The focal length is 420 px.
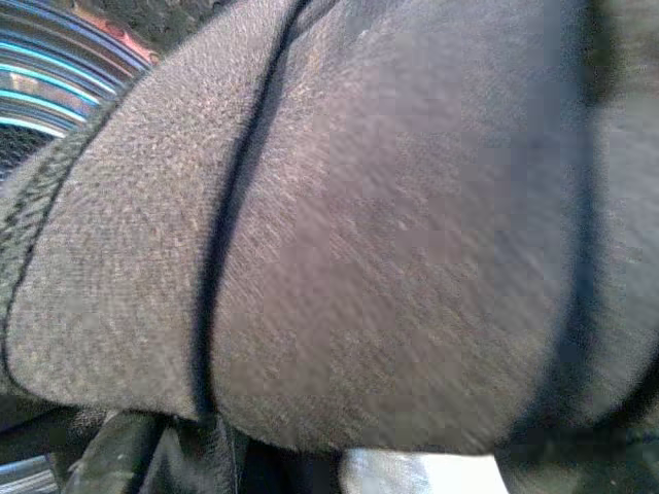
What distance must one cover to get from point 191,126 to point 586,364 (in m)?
0.065

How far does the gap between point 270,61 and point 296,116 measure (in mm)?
11

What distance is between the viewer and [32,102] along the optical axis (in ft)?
1.646

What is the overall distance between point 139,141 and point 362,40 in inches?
1.43

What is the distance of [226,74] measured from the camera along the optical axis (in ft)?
0.209

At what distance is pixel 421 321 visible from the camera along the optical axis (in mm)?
54

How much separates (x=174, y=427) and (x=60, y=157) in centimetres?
4.7

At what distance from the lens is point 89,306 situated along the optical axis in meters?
0.058

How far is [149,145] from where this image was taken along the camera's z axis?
6.2 cm

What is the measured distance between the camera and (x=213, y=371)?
59 millimetres

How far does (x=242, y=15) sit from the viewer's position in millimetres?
71

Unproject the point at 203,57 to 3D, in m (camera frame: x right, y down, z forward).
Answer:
(-0.021, -0.030, 0.067)

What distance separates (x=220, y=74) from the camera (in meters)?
0.064

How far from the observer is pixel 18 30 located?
0.452 meters

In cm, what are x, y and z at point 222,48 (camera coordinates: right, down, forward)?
(-1.8, -3.1, 6.7)

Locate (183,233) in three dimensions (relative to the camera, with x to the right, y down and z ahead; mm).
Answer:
(-20, -1, 57)

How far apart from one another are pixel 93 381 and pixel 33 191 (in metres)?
0.030

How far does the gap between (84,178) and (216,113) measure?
2.2 cm
